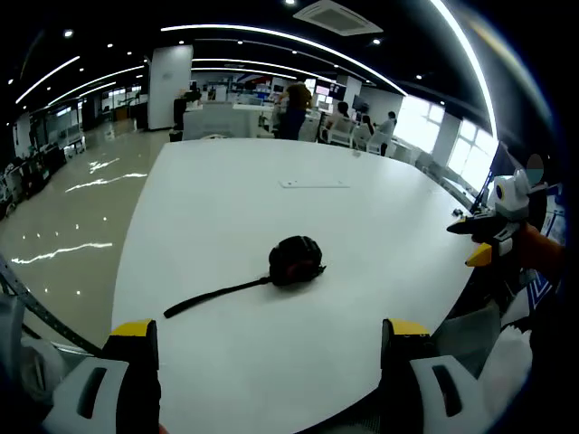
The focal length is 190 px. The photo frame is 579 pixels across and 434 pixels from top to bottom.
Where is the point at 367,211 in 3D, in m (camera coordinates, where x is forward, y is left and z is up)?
(0.593, -0.303, 0.063)

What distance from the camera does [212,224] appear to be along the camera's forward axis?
0.414m

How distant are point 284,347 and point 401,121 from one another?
7.246m

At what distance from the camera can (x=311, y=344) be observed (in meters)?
0.250

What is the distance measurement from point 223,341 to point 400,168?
166.7 centimetres

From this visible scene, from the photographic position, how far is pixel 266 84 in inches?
197.18

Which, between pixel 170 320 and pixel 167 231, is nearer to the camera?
pixel 170 320

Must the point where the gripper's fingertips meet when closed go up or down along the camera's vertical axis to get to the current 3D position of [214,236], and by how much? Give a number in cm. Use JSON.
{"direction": "up", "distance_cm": 4.5}

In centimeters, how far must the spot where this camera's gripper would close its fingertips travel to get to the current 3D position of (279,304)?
19.3

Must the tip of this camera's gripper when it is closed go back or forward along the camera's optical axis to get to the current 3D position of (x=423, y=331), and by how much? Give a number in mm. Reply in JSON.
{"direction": "back", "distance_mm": 44}

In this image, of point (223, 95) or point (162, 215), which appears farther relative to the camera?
point (223, 95)

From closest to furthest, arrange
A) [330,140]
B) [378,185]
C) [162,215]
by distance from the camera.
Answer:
[162,215], [378,185], [330,140]

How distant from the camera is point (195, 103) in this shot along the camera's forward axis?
2960 mm

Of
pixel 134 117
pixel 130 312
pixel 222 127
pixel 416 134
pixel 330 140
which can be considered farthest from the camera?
pixel 416 134

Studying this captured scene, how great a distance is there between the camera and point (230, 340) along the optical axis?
237mm

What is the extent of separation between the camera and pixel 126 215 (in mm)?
1551

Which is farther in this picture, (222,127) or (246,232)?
(222,127)

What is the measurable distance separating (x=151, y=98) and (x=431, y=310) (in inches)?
243.69

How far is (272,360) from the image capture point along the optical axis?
0.737 feet

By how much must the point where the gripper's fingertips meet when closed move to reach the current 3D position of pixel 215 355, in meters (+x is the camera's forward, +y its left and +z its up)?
(0.099, 0.089, -0.116)

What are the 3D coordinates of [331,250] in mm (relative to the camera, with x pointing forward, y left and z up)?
(415, -121, -47)

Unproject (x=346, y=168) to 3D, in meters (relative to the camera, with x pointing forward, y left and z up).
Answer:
(0.889, -0.345, 0.309)

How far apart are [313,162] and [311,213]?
0.446m

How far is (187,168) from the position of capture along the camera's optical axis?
0.614m

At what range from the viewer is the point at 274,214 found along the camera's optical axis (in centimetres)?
48.2

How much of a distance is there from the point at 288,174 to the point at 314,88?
4066 mm

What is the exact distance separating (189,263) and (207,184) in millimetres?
298
